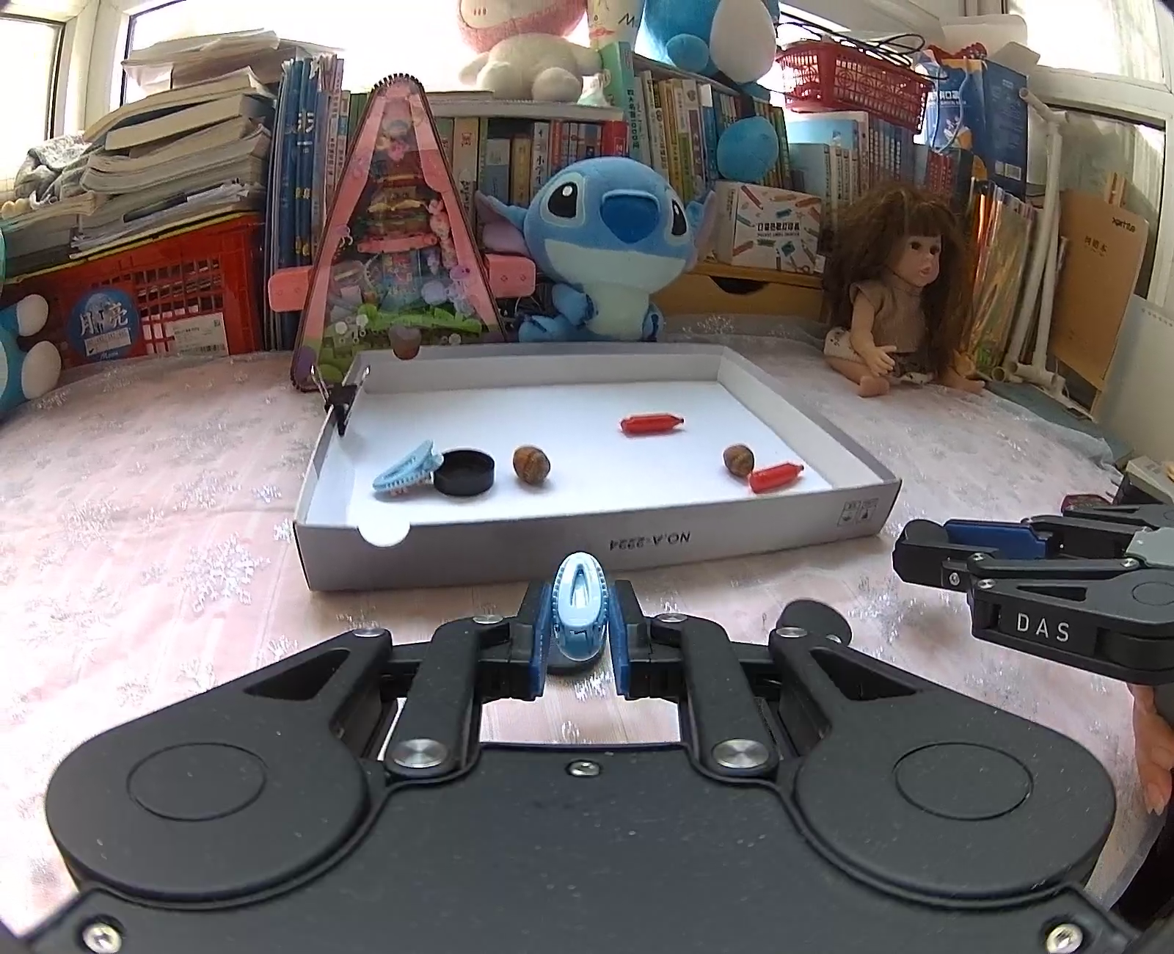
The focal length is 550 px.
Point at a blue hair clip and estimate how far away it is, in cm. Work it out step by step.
Pixel: (417, 468)
Opposite edges: (383, 492), (436, 453)
Apparent size = √((436 − 383)² + (492 − 453)²) = 66 px
Real size ≈ 3.4 cm
Depth = focal length × real size ÷ apparent size = 550 × 3.4 ÷ 66 = 28.3 cm
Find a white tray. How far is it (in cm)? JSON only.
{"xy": [564, 398], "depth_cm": 39.9}
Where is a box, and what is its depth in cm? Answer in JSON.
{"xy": [764, 227], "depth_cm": 54.5}
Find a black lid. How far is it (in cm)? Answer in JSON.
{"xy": [467, 472], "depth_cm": 28.3}
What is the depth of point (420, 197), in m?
0.369
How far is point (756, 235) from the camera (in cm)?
54.8
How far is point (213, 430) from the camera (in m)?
0.319
